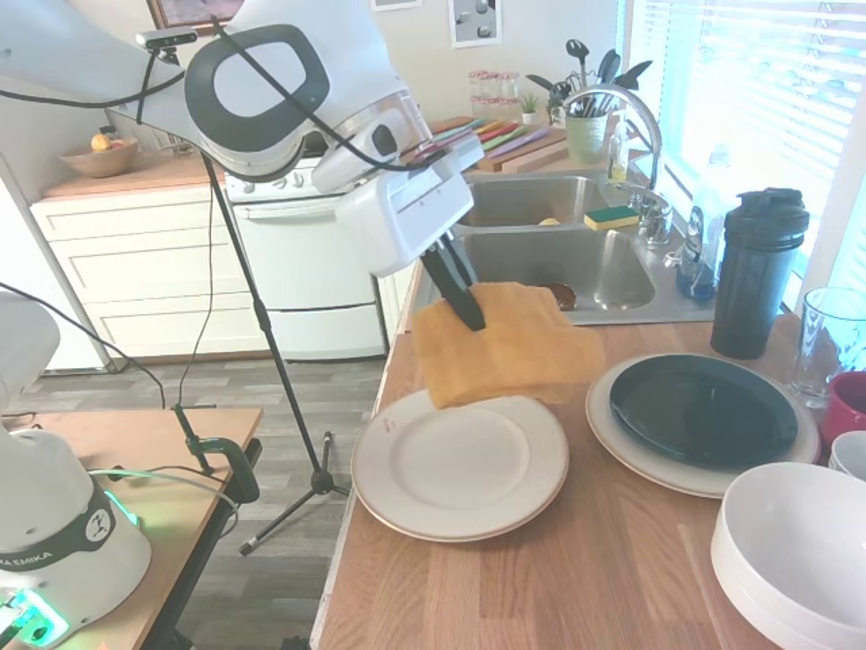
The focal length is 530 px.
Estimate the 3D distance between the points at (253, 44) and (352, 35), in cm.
7.8
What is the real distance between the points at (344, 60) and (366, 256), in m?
0.16
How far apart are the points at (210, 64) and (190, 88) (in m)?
0.03
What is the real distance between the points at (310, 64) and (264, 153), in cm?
7.8
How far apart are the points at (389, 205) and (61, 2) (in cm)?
31.8
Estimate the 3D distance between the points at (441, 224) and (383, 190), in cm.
9.2
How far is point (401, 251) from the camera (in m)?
0.42
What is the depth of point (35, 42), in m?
0.42
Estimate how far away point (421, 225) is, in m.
0.46
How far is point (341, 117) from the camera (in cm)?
43.9
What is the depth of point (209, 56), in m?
0.39
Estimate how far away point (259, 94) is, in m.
0.40
